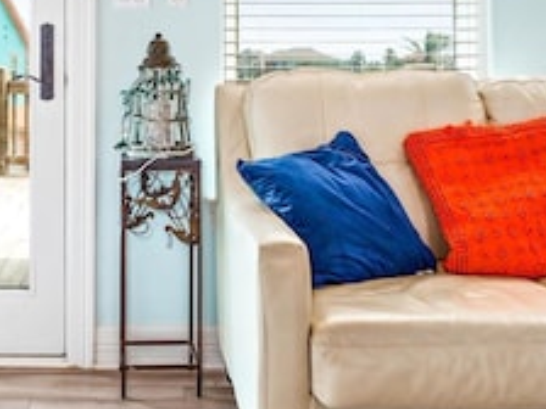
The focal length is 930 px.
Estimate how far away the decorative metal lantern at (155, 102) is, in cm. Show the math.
Endpoints: (157, 33), (164, 154)
True size ~ 38.3 cm
Size in the image = sqrt((164 - 157)**2 + (154 - 33)**2) = 121 px
Depth = focal length * true size / size in the image = 930 * 38.3 / 121 = 294.4 cm
